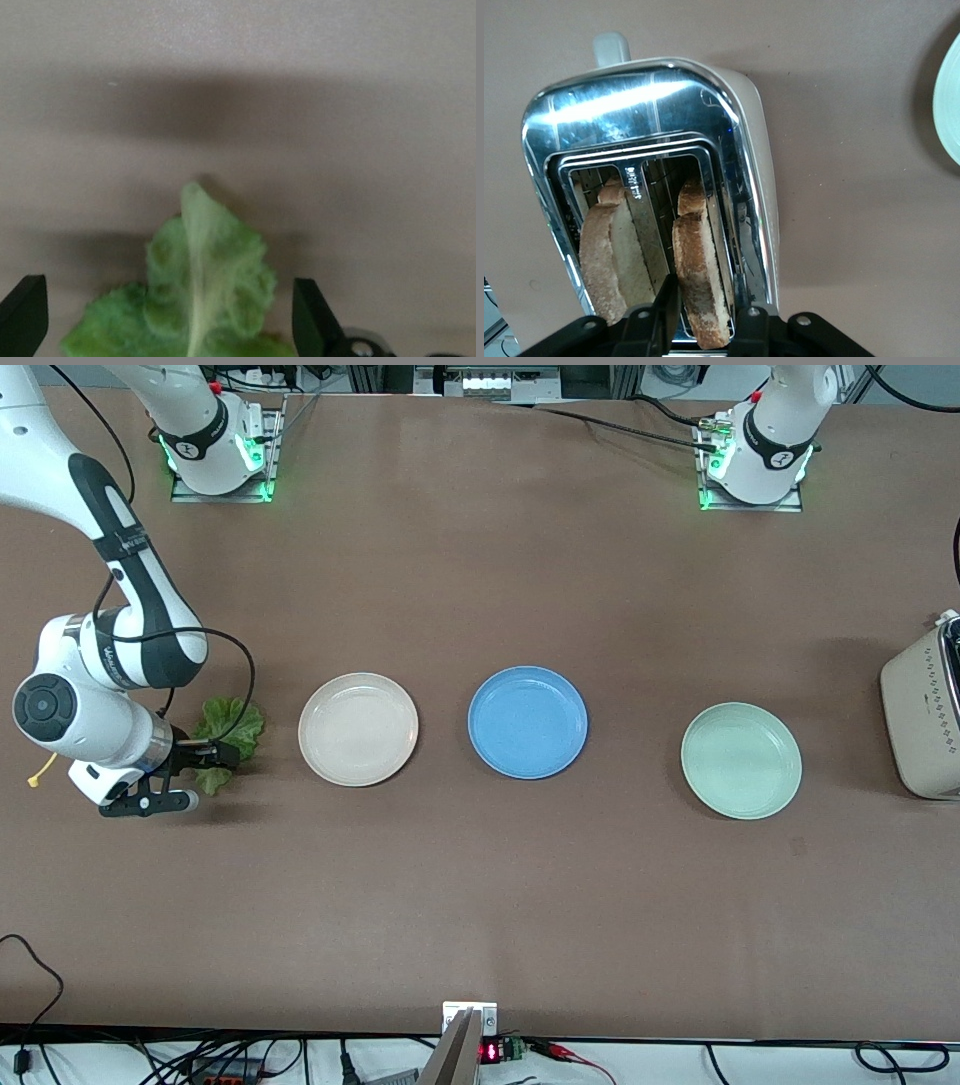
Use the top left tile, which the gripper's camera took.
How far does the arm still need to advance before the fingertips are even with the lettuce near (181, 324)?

0.025m more.

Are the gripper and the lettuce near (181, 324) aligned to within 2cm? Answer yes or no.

No

